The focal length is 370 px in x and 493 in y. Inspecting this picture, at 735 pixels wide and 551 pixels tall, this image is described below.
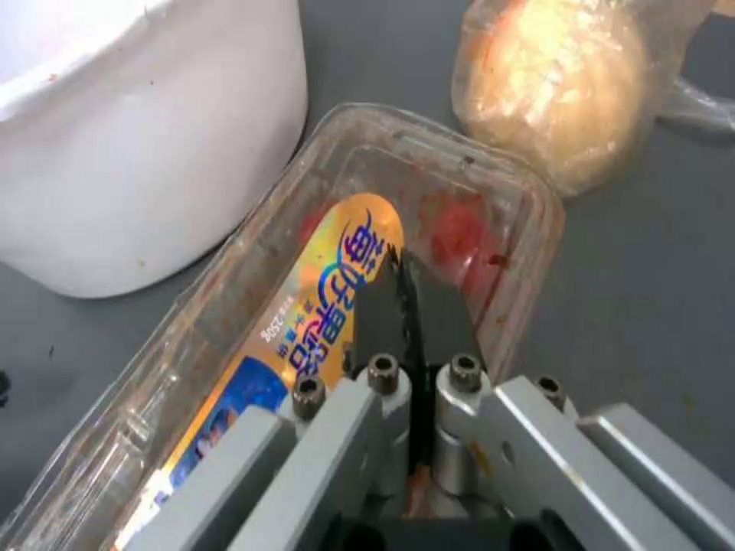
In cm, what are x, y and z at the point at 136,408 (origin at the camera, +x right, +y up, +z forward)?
(-9.6, -4.2, 15.1)

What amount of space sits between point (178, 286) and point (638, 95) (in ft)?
0.704

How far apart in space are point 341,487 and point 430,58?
0.736ft

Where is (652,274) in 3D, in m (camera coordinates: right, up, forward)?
(0.105, 0.000, 0.136)

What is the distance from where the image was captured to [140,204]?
0.541 feet

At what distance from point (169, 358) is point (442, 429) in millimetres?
126

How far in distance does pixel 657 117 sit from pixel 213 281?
0.218m

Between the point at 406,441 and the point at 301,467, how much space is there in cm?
3.3

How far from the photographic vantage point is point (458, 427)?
8.6cm

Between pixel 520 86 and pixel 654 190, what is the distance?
64 millimetres

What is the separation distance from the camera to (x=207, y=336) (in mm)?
165

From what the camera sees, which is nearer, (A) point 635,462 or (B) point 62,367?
(A) point 635,462

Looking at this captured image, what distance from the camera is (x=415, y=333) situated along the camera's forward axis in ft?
0.342

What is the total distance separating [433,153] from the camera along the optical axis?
0.182m

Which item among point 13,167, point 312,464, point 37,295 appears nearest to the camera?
point 312,464

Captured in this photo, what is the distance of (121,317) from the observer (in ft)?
0.585

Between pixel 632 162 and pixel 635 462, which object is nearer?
pixel 635 462

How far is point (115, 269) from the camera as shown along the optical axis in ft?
0.566

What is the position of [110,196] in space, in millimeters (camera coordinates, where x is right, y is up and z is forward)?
(-108, 24, 154)

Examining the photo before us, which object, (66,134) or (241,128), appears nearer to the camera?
(66,134)

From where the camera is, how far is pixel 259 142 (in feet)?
0.657

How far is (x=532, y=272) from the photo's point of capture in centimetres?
14.7

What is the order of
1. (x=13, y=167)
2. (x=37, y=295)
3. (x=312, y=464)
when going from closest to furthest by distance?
1. (x=312, y=464)
2. (x=13, y=167)
3. (x=37, y=295)
